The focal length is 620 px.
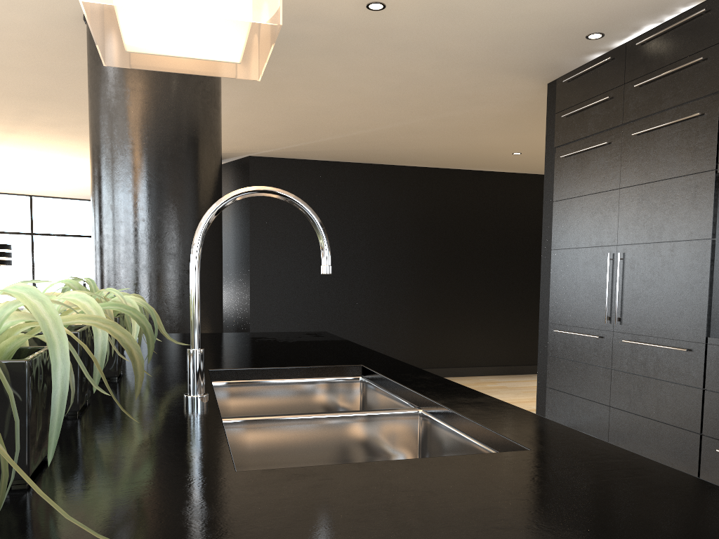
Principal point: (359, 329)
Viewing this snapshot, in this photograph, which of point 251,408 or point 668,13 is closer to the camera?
point 251,408

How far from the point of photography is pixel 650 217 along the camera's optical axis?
350 centimetres

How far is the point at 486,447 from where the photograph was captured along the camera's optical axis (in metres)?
1.03

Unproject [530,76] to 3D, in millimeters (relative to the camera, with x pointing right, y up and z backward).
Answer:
(1204, 1775, -4364)

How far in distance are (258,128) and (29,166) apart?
4138 millimetres

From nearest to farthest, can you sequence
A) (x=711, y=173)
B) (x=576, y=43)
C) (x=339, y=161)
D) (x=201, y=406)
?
(x=201, y=406)
(x=711, y=173)
(x=576, y=43)
(x=339, y=161)

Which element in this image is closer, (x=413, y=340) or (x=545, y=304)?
(x=545, y=304)

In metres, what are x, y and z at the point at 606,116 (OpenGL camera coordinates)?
(1.54, 1.32, -3.86)

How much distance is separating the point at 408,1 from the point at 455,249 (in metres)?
5.09

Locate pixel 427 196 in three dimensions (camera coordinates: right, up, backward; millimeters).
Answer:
(872, 1708, -7976)

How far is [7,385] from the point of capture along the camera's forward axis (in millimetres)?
527

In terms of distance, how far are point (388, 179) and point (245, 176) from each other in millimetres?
1778

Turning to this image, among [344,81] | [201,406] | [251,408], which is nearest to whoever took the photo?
[201,406]

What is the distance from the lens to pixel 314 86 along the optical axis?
4.65m

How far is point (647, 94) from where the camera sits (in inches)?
139

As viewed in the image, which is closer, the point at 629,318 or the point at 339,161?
the point at 629,318

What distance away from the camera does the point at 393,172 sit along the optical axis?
308 inches

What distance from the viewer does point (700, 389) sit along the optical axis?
125 inches

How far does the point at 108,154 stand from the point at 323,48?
4.86 feet

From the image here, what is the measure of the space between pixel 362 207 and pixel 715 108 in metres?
5.01

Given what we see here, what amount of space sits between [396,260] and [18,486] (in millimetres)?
7338

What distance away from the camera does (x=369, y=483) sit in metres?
0.74

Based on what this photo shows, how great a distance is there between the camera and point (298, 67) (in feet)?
13.9
